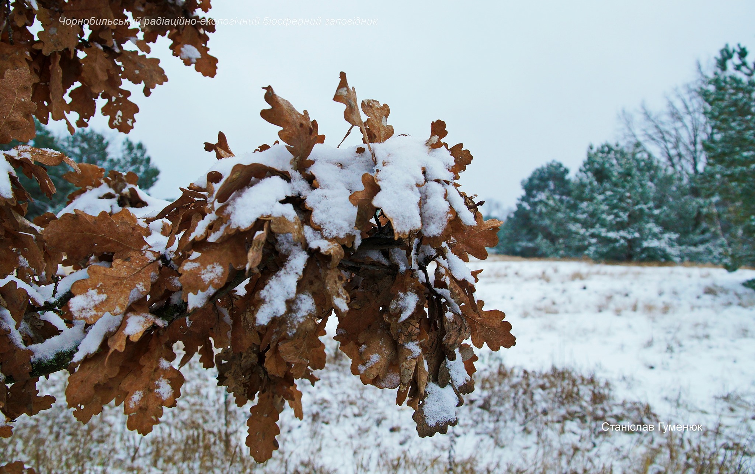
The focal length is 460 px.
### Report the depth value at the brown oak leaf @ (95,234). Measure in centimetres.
45.9 cm

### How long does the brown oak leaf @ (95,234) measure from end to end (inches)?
4.1 in

